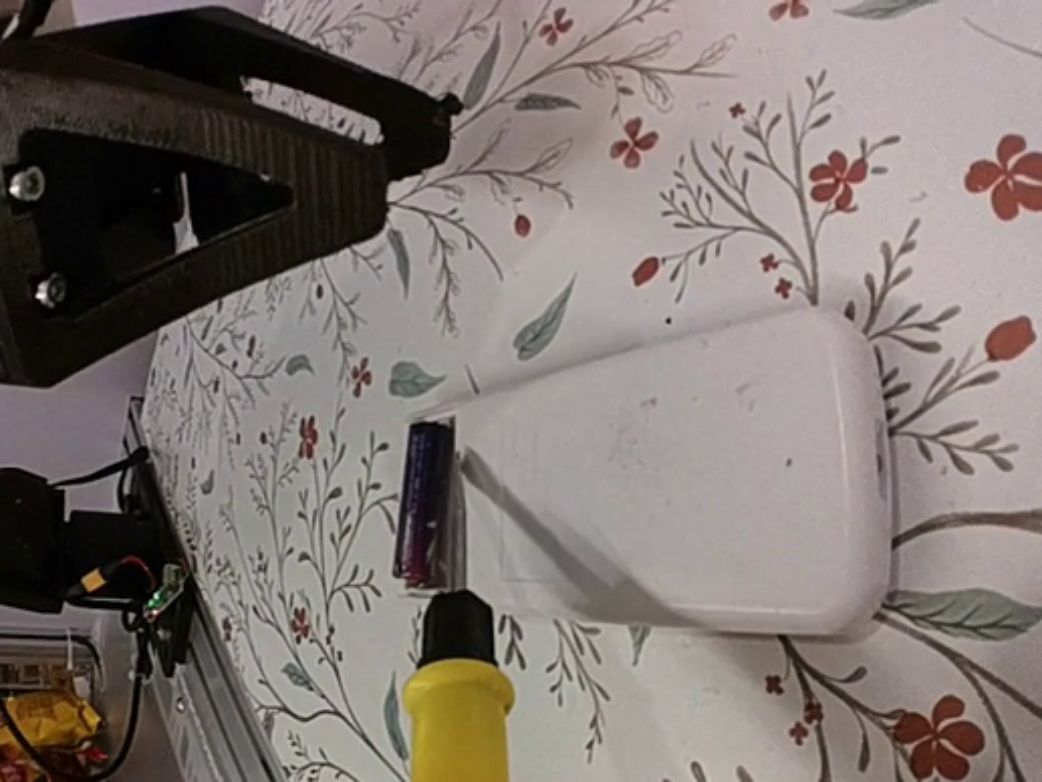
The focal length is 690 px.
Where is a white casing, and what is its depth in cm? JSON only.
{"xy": [688, 482], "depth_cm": 11.6}
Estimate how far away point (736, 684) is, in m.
0.12
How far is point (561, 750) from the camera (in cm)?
15.6
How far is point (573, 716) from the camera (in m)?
0.15
